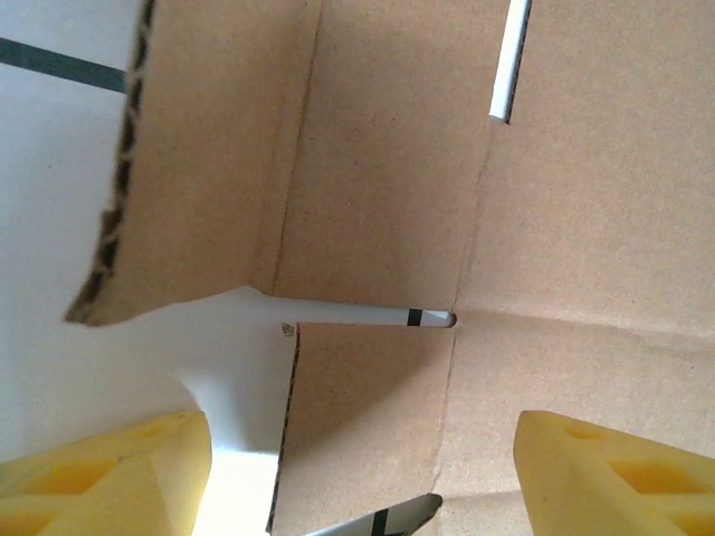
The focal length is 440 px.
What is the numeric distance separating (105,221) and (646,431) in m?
0.18

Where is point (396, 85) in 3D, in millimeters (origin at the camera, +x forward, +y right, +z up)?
(102, 9, 43)

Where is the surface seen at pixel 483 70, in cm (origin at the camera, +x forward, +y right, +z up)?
(11.1, 3.2, 5.0)

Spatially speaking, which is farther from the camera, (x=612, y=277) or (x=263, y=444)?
(x=612, y=277)

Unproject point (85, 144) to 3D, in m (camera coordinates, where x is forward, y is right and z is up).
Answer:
(0.079, -0.049, 0.023)

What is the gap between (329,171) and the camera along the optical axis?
98 millimetres

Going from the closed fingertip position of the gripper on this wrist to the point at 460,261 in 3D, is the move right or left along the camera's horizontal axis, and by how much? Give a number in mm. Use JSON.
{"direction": "right", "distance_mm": 26}

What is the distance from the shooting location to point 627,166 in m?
0.14

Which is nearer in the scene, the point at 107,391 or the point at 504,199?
the point at 107,391

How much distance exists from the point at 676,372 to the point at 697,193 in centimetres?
6.4

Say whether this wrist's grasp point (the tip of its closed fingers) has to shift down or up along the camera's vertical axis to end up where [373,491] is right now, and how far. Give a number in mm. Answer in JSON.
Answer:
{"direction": "down", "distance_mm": 22}

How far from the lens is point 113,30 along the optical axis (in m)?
0.08

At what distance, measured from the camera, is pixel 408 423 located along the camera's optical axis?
11.4cm

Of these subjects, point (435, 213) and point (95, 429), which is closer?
point (95, 429)

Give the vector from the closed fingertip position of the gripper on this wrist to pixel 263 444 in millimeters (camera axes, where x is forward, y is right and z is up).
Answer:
(6, -22, -5)

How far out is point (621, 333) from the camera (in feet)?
0.47

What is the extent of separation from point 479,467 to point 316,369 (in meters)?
0.06

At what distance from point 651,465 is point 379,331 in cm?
5.8

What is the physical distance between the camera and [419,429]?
0.380ft

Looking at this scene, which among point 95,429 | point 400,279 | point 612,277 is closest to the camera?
point 95,429

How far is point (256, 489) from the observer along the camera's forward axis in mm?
100

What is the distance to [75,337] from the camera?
8.2 centimetres

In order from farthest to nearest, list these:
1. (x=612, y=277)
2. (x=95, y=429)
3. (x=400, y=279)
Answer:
(x=612, y=277)
(x=400, y=279)
(x=95, y=429)

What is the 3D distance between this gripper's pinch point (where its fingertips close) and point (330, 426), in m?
0.01

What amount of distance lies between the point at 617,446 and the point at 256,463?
2.86 inches

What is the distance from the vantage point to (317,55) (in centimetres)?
9.3

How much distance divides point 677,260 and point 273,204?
14.1 centimetres
